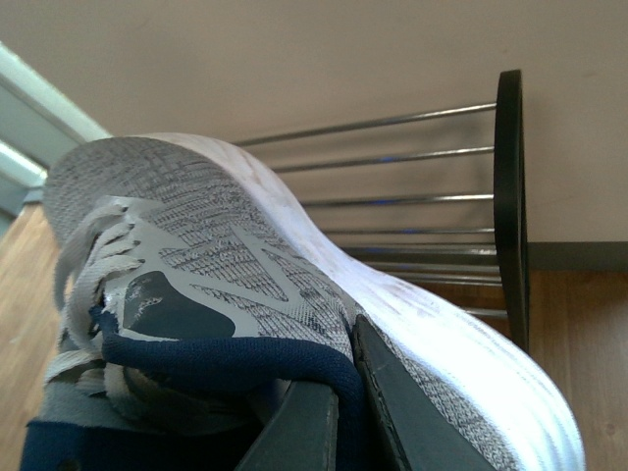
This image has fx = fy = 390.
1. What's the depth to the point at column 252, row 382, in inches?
3.0
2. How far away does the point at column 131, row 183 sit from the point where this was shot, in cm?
15.4
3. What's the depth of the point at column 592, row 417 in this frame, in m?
0.610
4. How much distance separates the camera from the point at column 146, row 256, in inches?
4.4
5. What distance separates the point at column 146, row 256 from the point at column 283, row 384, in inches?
2.4
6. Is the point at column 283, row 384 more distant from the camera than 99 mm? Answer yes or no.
no
